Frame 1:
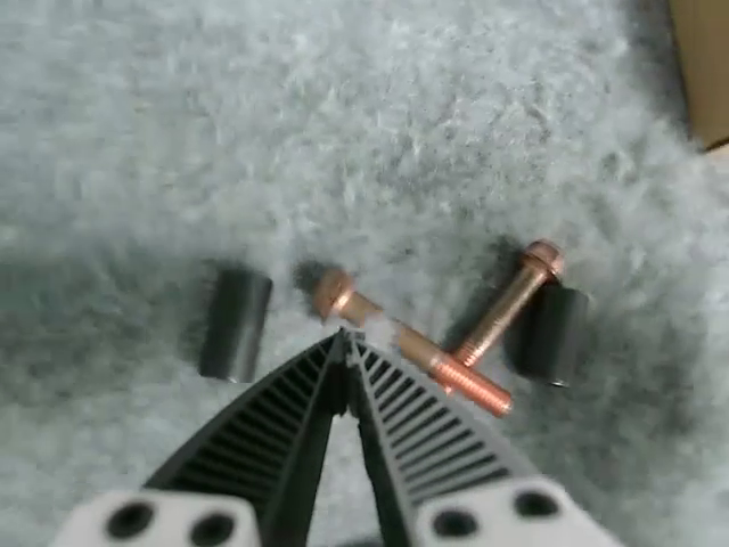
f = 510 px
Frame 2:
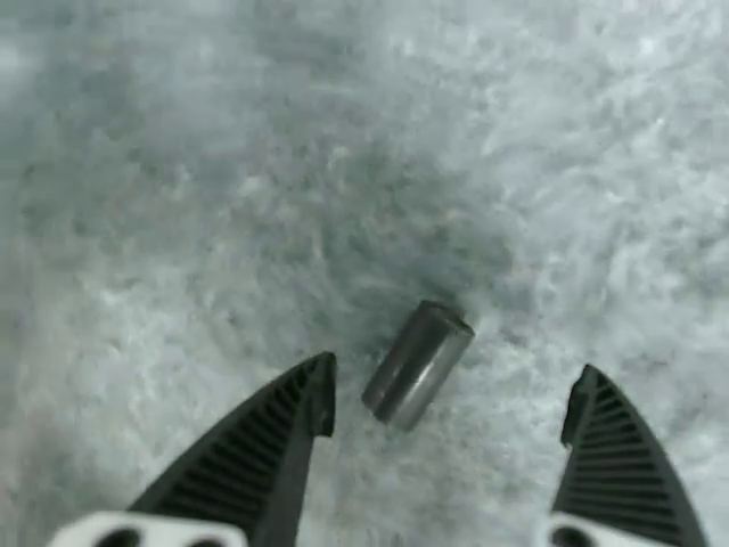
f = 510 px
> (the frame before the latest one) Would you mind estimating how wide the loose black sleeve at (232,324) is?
About 1.7 centimetres, judging by the image.
